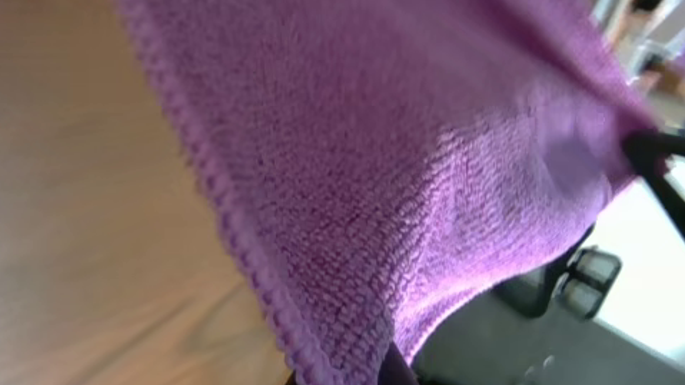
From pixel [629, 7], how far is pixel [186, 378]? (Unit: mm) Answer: about 1216 millimeters
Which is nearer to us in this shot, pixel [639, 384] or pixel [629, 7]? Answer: pixel [629, 7]
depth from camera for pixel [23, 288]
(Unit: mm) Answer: about 207 millimeters
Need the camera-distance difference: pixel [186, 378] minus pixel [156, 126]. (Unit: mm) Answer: about 128 millimeters
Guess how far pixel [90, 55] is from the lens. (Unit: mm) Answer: about 180 millimeters
